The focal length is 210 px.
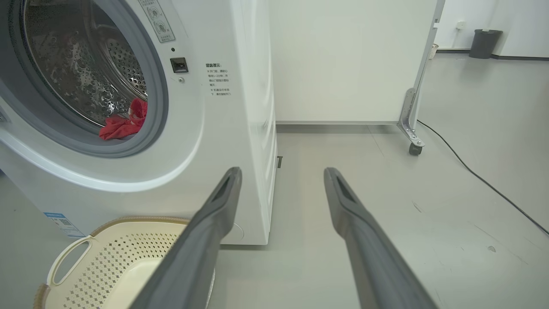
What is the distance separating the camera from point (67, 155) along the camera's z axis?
41.2 cm

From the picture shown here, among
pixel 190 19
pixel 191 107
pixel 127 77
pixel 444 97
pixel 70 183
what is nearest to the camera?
pixel 190 19

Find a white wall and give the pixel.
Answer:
(523, 21)

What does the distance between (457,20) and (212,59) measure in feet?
12.32

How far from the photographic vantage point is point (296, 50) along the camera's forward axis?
32.23 inches

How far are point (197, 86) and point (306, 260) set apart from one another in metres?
0.47

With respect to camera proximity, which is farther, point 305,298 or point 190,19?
point 305,298

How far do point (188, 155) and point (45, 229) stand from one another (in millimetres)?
677

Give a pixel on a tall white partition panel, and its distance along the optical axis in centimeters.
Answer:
(343, 60), 82.5 centimeters

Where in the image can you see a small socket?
(461, 24)

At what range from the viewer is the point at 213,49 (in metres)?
0.27

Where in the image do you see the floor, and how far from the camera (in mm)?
(429, 206), 647 mm

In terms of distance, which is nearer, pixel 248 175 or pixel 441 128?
pixel 248 175

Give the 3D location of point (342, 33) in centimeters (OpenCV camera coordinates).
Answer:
(25.8, -51.1, 77.1)

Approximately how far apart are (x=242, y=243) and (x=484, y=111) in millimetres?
1568

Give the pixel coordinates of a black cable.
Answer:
(472,171)

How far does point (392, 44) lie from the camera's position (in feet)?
2.55

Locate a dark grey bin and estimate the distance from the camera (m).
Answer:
(484,43), 2.452 m

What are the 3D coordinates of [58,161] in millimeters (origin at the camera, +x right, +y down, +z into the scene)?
(-453, -17, 421)

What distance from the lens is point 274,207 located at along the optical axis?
0.69 metres

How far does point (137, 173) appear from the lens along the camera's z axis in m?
0.43

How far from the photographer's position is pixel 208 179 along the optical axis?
408 millimetres

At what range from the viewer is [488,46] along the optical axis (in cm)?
245.1
